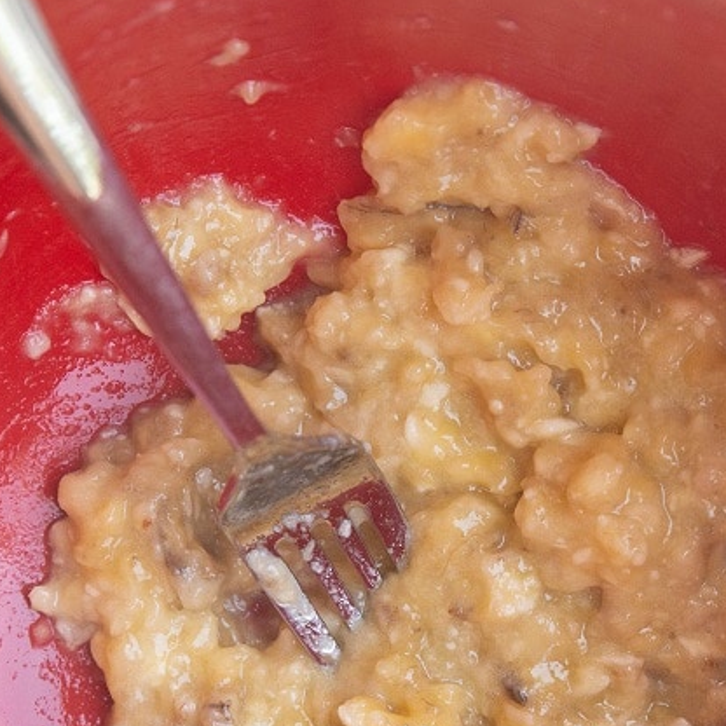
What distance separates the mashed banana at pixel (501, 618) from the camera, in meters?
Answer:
0.305m.
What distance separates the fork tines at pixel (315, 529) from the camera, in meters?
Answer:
0.301m.
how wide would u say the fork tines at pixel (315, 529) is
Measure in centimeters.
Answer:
2.7cm.
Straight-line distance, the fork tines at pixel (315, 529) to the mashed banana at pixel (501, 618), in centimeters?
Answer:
3.3cm.
